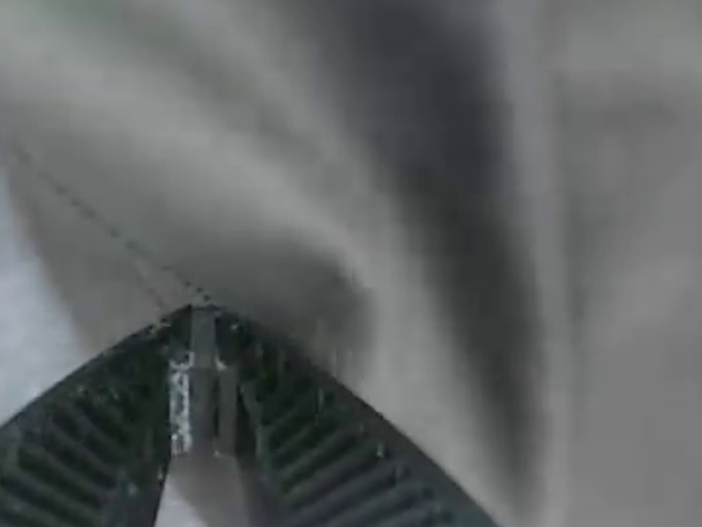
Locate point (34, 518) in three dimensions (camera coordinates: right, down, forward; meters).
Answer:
(-0.032, 0.026, 0.089)

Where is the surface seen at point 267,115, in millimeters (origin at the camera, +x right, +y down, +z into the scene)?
(-11, -20, 120)

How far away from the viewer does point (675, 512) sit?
16.4cm

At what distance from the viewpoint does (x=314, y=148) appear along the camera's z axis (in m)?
0.124

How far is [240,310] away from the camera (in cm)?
13.4

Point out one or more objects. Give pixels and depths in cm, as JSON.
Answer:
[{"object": "olive shirt", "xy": [512, 117], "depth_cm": 12.3}]

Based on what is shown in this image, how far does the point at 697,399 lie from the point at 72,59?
11.1cm

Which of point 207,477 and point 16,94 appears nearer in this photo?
point 16,94

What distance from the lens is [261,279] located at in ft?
0.429

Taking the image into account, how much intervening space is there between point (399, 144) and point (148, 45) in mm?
38

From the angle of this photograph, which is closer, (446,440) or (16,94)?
(16,94)

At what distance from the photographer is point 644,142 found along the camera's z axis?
12.8 cm

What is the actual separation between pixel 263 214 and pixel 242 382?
0.024 metres

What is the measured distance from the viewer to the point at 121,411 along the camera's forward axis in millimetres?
109

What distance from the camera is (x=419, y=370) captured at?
5.61 inches

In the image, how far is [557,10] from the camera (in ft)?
0.386

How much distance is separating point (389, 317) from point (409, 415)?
0.063ft

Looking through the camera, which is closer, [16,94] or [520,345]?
[16,94]
